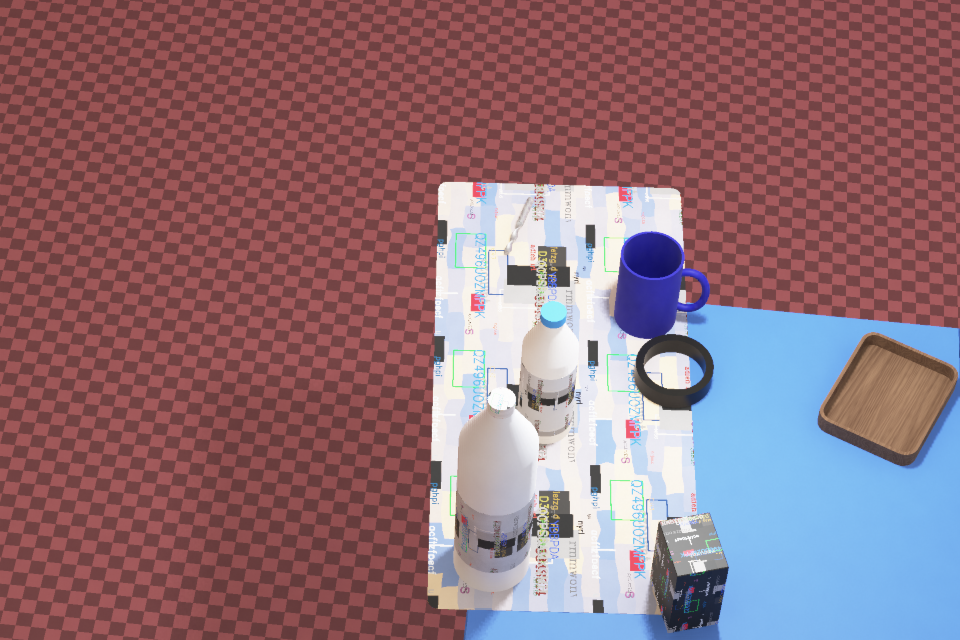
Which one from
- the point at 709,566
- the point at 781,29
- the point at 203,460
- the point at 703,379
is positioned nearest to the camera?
the point at 709,566

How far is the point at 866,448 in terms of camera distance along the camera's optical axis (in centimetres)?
312.0

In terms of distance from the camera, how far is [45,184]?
15.103 feet

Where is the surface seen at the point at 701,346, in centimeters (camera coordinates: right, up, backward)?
(27.2, -3.2, -318.5)

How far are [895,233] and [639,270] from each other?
4.817 ft

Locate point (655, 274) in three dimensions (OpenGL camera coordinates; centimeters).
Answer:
(21.9, 5.7, -323.6)

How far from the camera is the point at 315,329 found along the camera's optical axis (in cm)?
441.8

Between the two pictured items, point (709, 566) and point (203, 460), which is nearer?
point (709, 566)

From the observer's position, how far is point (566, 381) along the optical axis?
9.937ft

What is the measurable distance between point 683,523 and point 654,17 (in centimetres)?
216.4

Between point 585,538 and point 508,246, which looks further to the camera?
point 508,246

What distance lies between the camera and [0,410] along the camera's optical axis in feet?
14.08

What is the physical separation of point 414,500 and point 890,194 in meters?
1.08

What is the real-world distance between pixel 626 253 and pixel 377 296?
1333 millimetres

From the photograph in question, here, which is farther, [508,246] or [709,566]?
[508,246]

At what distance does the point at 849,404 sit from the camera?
316.3 cm

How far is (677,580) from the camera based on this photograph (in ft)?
9.41

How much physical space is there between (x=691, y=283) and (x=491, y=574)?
5.360 ft

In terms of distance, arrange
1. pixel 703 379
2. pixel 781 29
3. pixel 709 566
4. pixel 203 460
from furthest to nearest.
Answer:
1. pixel 781 29
2. pixel 203 460
3. pixel 703 379
4. pixel 709 566

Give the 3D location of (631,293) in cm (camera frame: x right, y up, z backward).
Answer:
(18.5, 3.2, -316.4)

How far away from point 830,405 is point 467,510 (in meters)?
0.54

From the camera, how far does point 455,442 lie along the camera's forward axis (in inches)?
122.52

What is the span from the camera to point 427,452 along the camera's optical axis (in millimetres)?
4265
